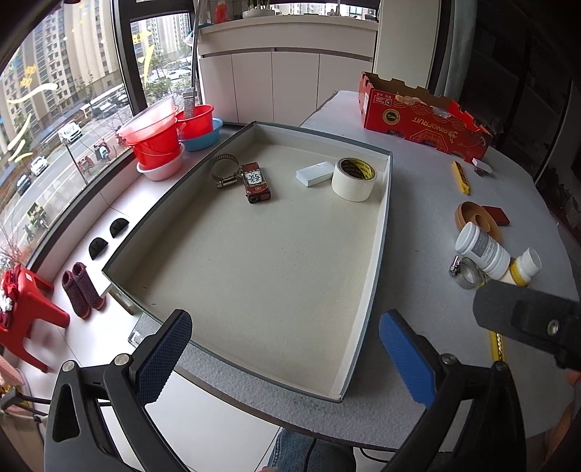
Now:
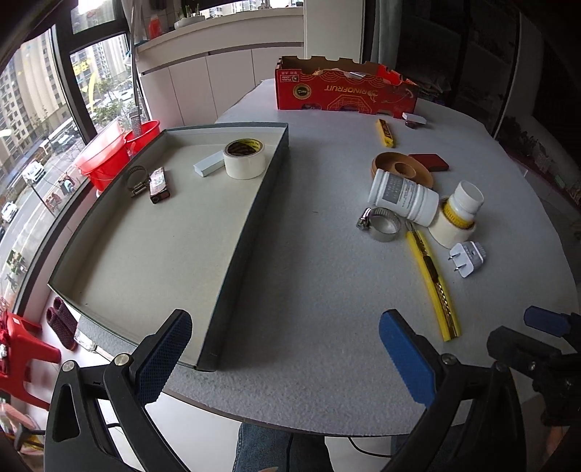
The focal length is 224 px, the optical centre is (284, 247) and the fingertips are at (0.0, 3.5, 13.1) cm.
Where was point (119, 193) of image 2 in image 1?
[202, 180]
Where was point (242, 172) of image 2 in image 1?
[352, 193]
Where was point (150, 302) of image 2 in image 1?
[256, 321]
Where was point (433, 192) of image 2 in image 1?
[506, 251]
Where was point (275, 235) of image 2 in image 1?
[385, 268]
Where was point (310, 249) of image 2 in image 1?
[414, 288]
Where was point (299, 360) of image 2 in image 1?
[402, 388]
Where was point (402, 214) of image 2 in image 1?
[481, 267]
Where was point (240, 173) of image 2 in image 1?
[350, 194]
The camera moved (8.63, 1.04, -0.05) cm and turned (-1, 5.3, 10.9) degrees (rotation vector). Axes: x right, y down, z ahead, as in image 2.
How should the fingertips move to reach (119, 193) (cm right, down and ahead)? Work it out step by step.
In image 1: (202, 180)
Lens distortion: too large to triangulate
Depth by eye ≈ 22.3 cm
Right of the camera ≈ -21.3 cm
Down from the camera ≈ -7.0 cm
From the fingertips = (right, down, depth) − fingertips = (-21.3, -7.0, 22.3) − (0.0, 3.5, 13.1) = (-21.3, -10.5, 9.2) cm
Between the fingers? no
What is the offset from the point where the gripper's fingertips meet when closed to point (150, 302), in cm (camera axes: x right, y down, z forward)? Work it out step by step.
In image 1: (256, 321)
Lens distortion: too large to triangulate
Depth by eye ≈ 16.0 cm
Right of the camera ≈ -11.3 cm
Down from the camera ≈ 4.6 cm
From the fingertips = (right, down, depth) − fingertips = (-11.3, 4.6, 16.0) − (0.0, 3.5, 13.1) = (-11.3, 1.1, 2.9) cm
Between the fingers? no
